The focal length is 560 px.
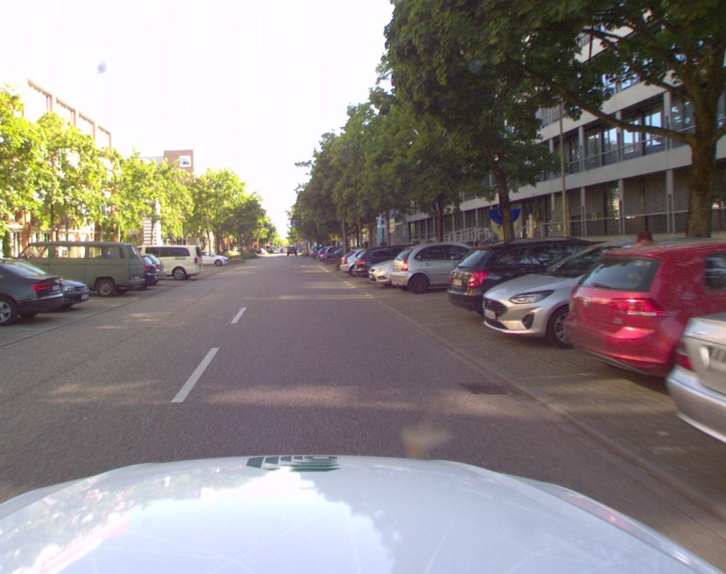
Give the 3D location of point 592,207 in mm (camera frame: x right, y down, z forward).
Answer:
(13672, -4915, 36081)

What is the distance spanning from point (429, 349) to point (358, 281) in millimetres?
15127

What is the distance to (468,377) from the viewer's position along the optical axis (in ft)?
22.3

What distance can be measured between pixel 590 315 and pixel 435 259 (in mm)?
11381

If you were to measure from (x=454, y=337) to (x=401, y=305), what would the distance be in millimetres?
4912

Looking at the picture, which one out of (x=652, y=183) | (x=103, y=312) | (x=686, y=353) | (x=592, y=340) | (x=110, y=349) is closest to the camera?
(x=686, y=353)

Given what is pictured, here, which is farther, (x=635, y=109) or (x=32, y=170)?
(x=635, y=109)

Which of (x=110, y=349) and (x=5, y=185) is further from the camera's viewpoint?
(x=5, y=185)

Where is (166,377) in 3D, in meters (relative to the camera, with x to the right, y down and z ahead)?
(-2.43, 1.08, 6.59)

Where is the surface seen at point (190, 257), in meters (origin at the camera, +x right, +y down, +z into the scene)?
(-9.26, -1.55, 28.37)

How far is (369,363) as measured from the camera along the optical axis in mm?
7541

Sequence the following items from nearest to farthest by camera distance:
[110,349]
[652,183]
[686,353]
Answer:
1. [686,353]
2. [110,349]
3. [652,183]

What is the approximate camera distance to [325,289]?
1985cm

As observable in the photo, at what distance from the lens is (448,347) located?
8726mm

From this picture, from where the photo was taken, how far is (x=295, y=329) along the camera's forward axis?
1037cm

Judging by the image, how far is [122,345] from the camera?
8.85 meters

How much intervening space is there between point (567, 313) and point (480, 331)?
303cm

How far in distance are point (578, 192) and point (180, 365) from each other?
115 ft

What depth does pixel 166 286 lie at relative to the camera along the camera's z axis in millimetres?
23260

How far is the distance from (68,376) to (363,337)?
4.62 metres

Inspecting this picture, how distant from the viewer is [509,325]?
8.48 metres

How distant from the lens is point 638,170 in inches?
1159

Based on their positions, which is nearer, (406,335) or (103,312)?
(406,335)
